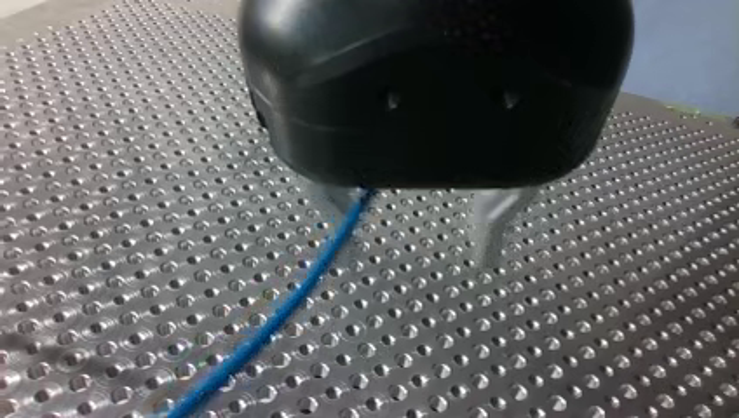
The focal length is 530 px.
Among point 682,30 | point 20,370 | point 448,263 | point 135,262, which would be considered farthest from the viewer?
point 682,30

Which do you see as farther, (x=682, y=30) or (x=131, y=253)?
(x=682, y=30)

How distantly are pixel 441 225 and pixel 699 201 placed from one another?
0.250m

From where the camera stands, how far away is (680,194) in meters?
0.463

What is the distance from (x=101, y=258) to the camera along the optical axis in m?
0.300

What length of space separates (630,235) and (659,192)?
3.30 inches

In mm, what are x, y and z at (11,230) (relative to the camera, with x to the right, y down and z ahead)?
(-209, 3, 305)

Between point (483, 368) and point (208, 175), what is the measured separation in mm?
229

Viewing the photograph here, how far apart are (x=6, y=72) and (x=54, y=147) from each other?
129 mm

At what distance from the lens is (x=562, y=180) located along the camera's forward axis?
0.446 metres

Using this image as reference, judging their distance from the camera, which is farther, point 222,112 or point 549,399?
point 222,112

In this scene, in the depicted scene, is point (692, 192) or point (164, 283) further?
point (692, 192)

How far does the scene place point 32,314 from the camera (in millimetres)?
264

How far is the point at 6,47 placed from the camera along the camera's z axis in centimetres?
47.5

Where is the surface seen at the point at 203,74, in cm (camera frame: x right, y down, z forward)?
(-16.2, -14.2, 49.8)

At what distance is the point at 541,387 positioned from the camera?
10.93 inches

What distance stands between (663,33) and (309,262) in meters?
0.825

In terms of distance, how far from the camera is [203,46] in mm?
545

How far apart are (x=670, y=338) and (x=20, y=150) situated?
0.440 meters

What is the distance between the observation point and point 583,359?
0.297 m

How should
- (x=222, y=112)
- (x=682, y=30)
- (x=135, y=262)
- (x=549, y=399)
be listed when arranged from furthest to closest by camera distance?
1. (x=682, y=30)
2. (x=222, y=112)
3. (x=135, y=262)
4. (x=549, y=399)

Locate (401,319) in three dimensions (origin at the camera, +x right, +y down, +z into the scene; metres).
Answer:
(0.015, 0.053, 0.298)

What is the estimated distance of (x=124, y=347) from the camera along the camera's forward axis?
0.258 metres
